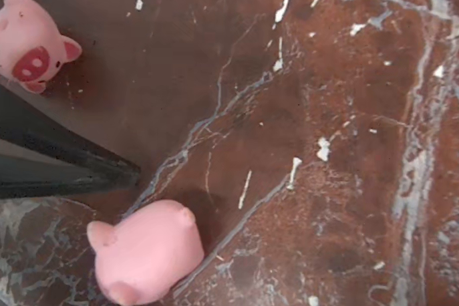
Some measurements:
If the small pink plastic pig at (147, 250) were pushed sideways toward the image's middle, would it go right or left? Right
If this photo were printed as a transparency, would the small pink plastic pig at (147, 250) appear on the left or right when viewed face-up? Left
